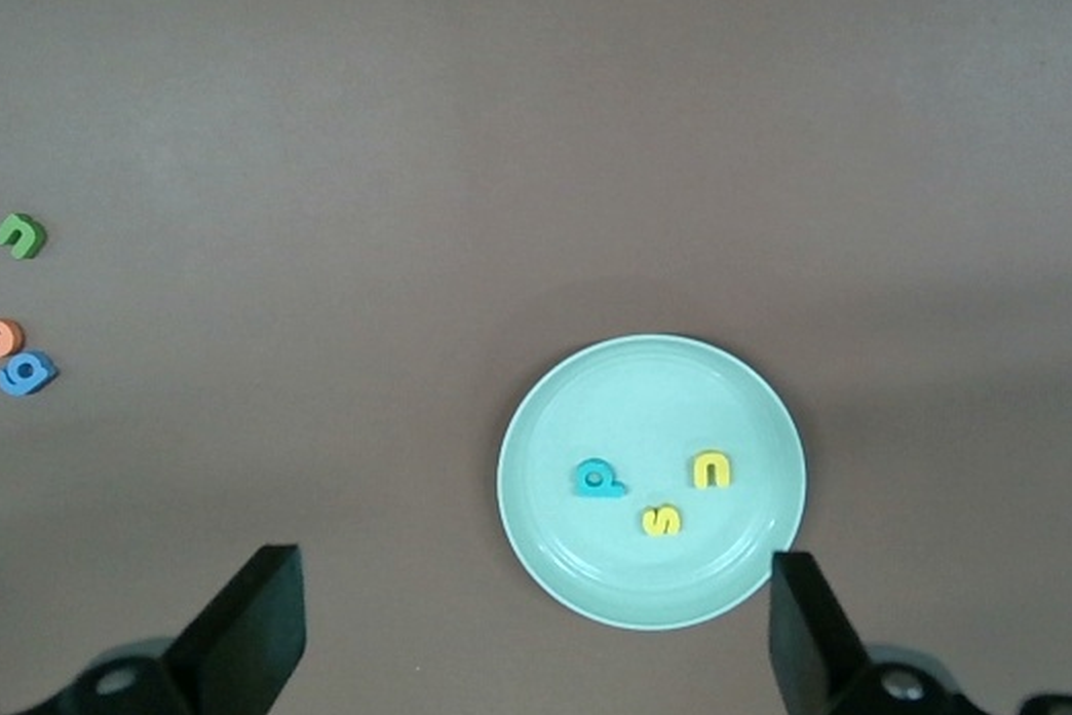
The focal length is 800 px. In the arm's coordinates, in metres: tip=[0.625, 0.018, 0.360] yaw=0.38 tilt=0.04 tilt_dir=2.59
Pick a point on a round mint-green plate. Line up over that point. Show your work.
Round mint-green plate: pixel (606, 438)
Where the gripper would land: (589, 324)
Gap right in the picture ≈ 0.010 m
Gap up in the picture ≈ -0.076 m
Picture right, in the arm's axes = (cos(yaw), sin(yaw)) = (cos(0.38), sin(0.38)) = (0.929, 0.371)
Picture up, in the arm's axes = (-sin(yaw), cos(yaw)) = (-0.371, 0.929)
Move = gap right × picture right + gap up × picture up = 0.010 × (0.929, 0.371) + (-0.076) × (-0.371, 0.929) = (0.037, -0.067) m
Goal = tip + move = (0.625, 0.018) + (0.037, -0.067) = (0.662, -0.049) m
Distance to move = √(0.037² + (-0.067)²) = 0.077 m
Lined up before moving (within 0.02 m)? 0.077 ≥ 0.02, so no
